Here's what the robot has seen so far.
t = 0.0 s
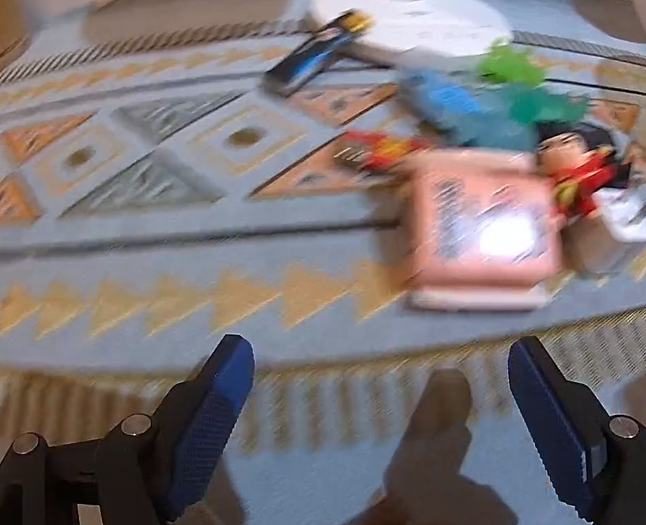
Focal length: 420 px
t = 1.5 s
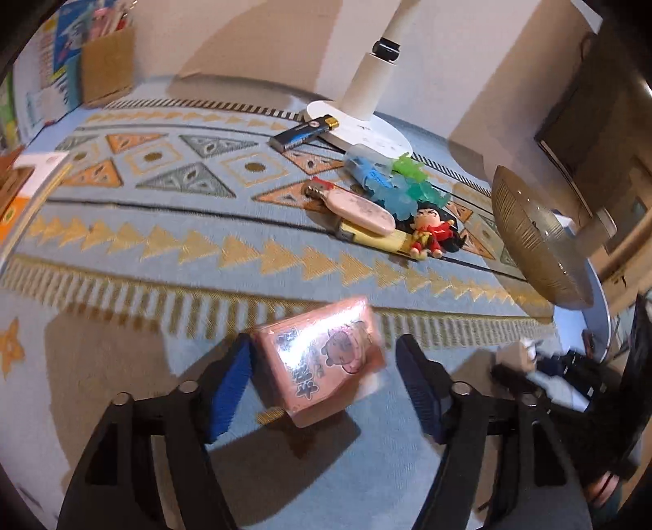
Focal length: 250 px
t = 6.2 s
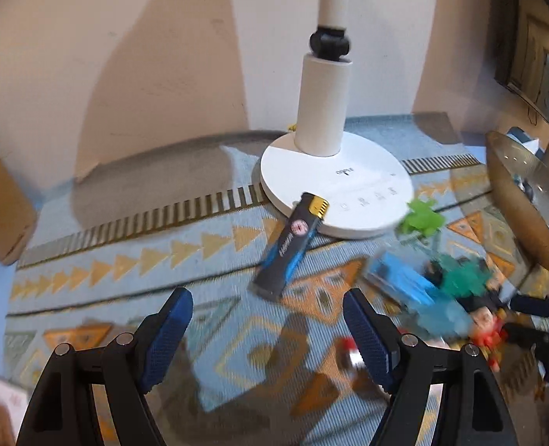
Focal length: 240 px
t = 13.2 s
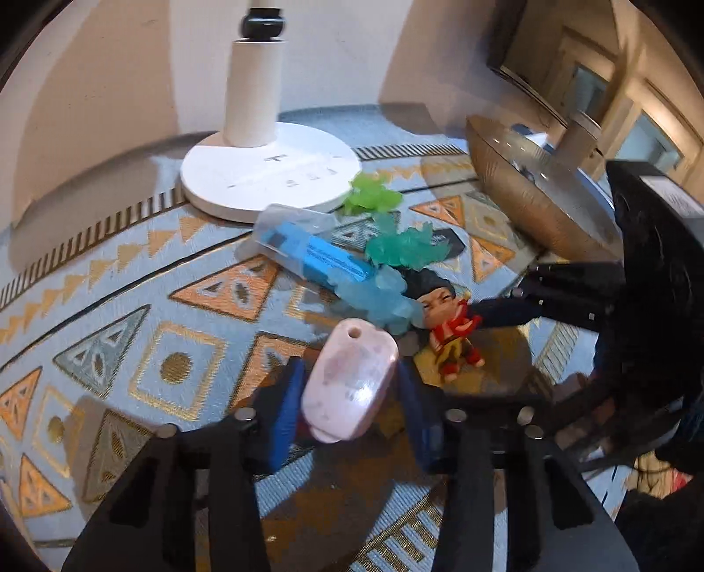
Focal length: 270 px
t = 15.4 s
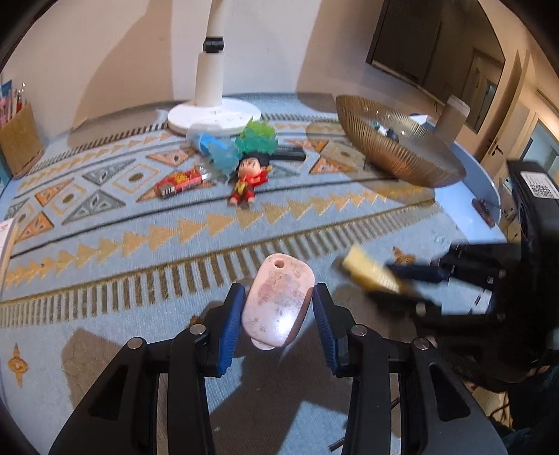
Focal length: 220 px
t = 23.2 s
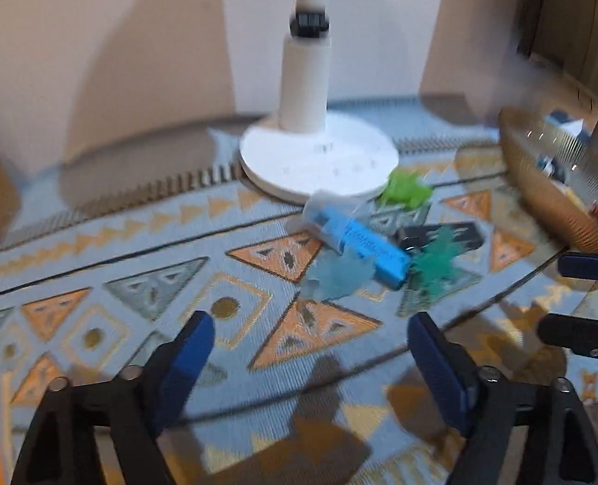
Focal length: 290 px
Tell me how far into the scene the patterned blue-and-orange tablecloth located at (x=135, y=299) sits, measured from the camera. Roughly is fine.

17 centimeters

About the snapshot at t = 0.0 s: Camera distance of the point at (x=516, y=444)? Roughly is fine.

12 centimeters

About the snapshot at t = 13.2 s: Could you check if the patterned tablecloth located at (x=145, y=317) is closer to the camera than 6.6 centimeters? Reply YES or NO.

NO

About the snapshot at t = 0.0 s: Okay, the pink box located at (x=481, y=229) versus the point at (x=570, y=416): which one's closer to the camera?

the point at (x=570, y=416)

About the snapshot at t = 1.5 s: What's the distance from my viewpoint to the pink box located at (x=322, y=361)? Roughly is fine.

11 centimeters

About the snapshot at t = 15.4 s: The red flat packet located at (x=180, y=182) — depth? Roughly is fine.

19 centimeters

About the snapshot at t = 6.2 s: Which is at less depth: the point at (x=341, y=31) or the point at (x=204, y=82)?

the point at (x=341, y=31)

